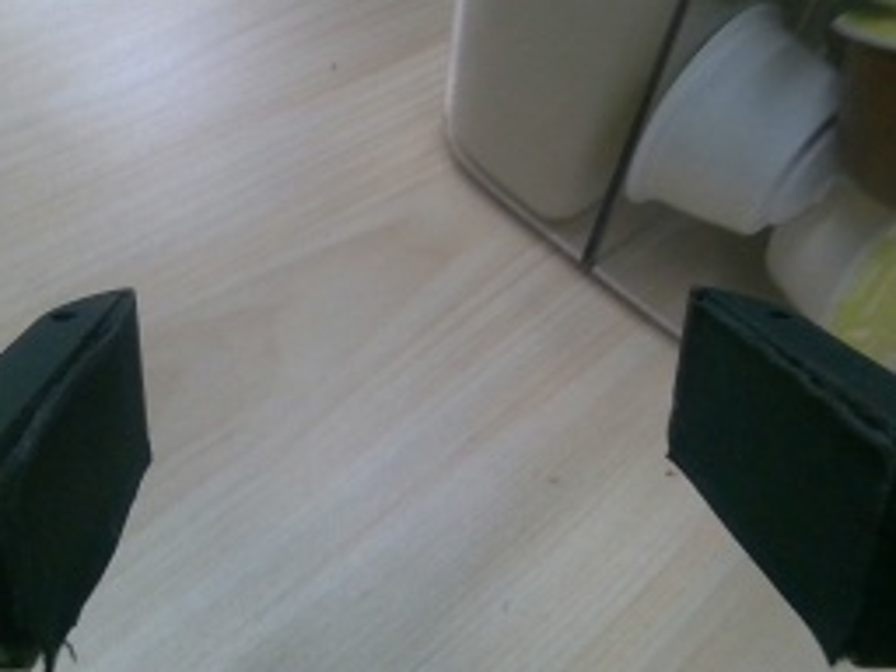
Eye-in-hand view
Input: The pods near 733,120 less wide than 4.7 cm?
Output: yes
